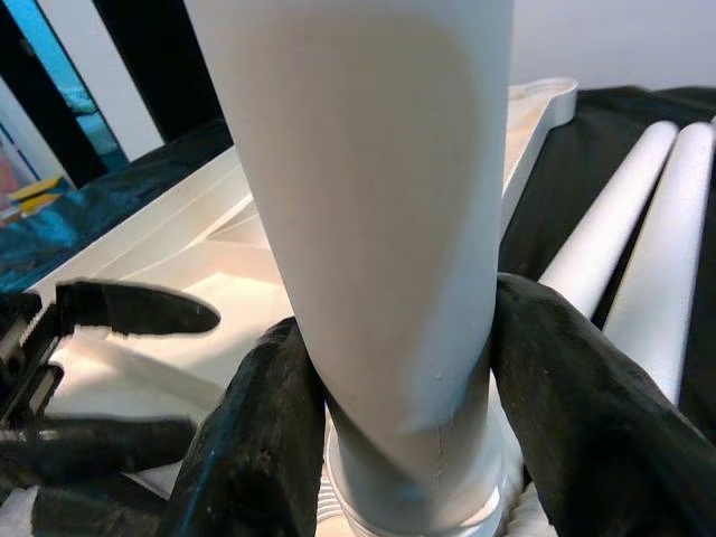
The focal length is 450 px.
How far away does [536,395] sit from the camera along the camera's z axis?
0.220 feet

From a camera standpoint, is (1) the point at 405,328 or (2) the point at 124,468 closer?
(1) the point at 405,328

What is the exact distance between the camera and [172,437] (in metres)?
0.15

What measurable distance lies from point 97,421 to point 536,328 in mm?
145

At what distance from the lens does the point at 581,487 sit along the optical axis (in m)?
0.06

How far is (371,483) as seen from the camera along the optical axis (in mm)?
86

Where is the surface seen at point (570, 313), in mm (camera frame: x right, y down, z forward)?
(33, 8, 71)

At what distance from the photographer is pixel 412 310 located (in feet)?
0.20

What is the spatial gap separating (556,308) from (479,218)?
0.076 feet

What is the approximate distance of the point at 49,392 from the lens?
18.7cm

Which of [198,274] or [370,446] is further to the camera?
[198,274]

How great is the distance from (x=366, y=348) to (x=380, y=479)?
0.03 m

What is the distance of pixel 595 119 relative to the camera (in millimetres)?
509

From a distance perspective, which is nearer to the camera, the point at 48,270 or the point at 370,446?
the point at 370,446

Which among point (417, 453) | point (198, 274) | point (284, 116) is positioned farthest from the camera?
point (198, 274)

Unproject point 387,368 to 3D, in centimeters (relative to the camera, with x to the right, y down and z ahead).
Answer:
(0.4, 1.6, 6.7)

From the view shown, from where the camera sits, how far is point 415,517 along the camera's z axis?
88mm

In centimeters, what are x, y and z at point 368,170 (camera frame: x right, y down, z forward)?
(0.1, -1.1, 5.3)

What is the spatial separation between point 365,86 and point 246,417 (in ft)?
0.15

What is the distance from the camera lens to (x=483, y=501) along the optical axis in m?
0.09

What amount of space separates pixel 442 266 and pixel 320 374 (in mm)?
30

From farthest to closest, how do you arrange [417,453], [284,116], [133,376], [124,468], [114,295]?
1. [133,376]
2. [114,295]
3. [124,468]
4. [417,453]
5. [284,116]

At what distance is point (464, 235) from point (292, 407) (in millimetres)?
35
